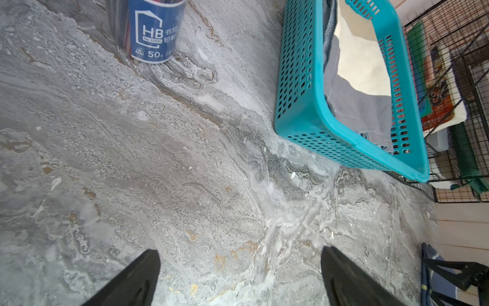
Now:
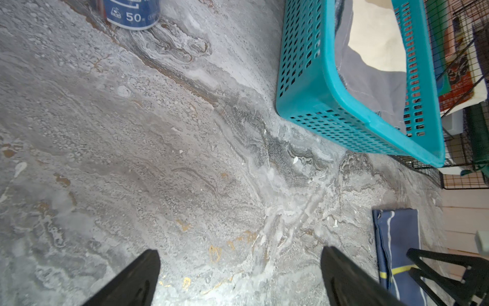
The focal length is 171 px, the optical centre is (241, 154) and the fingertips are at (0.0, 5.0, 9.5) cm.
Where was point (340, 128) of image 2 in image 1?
[333, 147]
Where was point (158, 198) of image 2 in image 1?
[169, 210]
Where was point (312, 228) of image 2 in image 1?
[309, 239]
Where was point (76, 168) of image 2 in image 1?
[101, 183]
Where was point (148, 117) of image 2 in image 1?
[162, 137]
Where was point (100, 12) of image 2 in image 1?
[126, 50]
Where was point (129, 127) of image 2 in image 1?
[147, 147]
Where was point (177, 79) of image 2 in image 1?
[188, 104]
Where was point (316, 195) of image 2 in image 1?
[312, 208]
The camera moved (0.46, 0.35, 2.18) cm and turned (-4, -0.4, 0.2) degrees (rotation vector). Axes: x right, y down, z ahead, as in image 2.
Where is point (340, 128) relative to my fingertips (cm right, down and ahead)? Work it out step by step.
Same point in image 1: (333, 147)
Lens distortion: small
Corrected for the turn = (333, 147) rotated by (4, 0.4, -0.2) degrees = (335, 135)
Shift in y = 135 − 128 = 7 px, too small to triangulate
Estimated depth ≈ 21.3 cm
Right of the camera ≈ 12.4 cm
Down from the camera ≈ -3.0 cm
From the fingertips = (right, down, depth) − fingertips = (12.4, -3.0, 21.3) − (0.0, 5.0, 9.5) = (12.4, -8.0, 11.8) cm
If I closed now, would that point be between the fingertips? no
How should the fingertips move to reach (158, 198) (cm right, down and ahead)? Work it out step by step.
Same point in image 1: (169, 210)
Lens distortion: small
Corrected for the turn = (169, 210) rotated by (4, 0.4, -0.2) degrees = (172, 197)
Shift in x = 172 − 158 = 14 px
Pixels from centre = 172 − 241 = -69 px
Depth = (focal length × move right − pixels from centre × move ahead) / shift = (171 × 0.46 − (-69) × 2.18) / 14 = (78.66 − (-150.42)) / 14 = 229.08 / 14 = 16.4 cm
Right of the camera ≈ -8.0 cm
Down from the camera ≈ 3.9 cm
From the fingertips = (right, down, depth) − fingertips = (-8.0, 3.9, 16.4) − (0.0, 5.0, 9.5) = (-8.0, -1.1, 6.9) cm
If I closed now, would that point be between the fingertips? no
